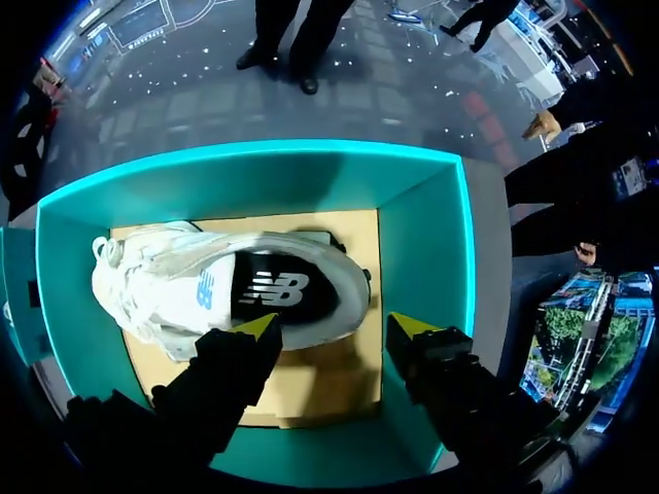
The front-to-back separation from pixel (204, 272) back to pixel (420, 208) is 4 cm.
Looking at pixel (324, 150) and the teal cardboard shoebox at (423, 258), the camera sits closer to pixel (324, 150).
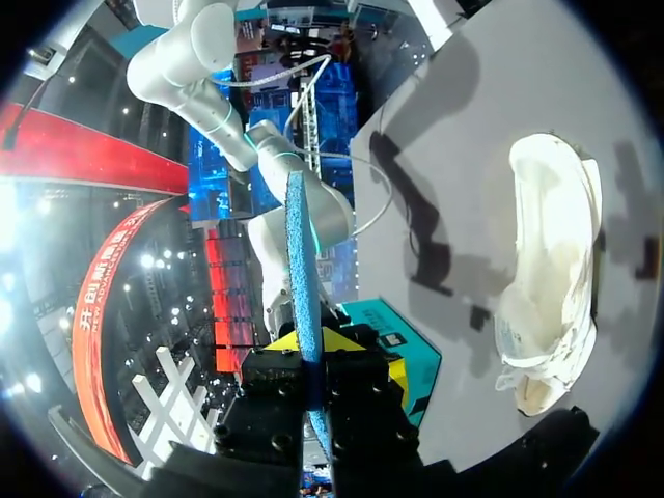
The front-to-back separation from the insole at (301, 260) back to pixel (400, 182) is 44 cm.
Looking at pixel (295, 79) and pixel (430, 298), the camera sits closer to pixel (430, 298).
